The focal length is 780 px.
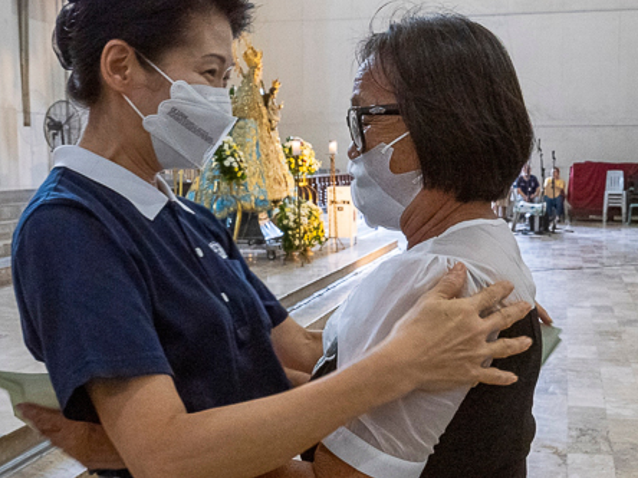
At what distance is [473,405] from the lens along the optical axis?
939 millimetres

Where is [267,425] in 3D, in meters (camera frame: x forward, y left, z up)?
(0.86, 0.06, -0.20)

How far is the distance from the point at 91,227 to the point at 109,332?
0.48 ft

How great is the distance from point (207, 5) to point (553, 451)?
3.06 m

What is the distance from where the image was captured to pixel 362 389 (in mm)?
844

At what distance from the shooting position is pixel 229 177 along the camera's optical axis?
25.9 ft

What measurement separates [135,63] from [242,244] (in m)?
7.71

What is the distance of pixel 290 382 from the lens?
1280 millimetres

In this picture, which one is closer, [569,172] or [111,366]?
[111,366]

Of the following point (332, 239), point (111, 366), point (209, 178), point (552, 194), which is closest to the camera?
point (111, 366)

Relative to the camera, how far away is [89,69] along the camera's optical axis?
3.83 ft

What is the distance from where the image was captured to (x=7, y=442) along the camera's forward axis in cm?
299

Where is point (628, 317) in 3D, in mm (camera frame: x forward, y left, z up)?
(6505, -2639, -674)

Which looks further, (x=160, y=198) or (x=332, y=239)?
(x=332, y=239)

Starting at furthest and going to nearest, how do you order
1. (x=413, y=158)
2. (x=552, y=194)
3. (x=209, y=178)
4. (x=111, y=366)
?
(x=552, y=194) → (x=209, y=178) → (x=413, y=158) → (x=111, y=366)

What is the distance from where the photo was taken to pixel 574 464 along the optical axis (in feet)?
11.3

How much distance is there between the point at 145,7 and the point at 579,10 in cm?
1632

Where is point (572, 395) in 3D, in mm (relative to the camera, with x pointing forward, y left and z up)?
(4461, -1477, -913)

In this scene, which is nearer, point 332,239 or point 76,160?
point 76,160

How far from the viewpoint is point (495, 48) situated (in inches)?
40.3

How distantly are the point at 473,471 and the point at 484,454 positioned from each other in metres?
0.03

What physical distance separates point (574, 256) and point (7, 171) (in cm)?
785

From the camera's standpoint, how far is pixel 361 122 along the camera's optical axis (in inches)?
43.6
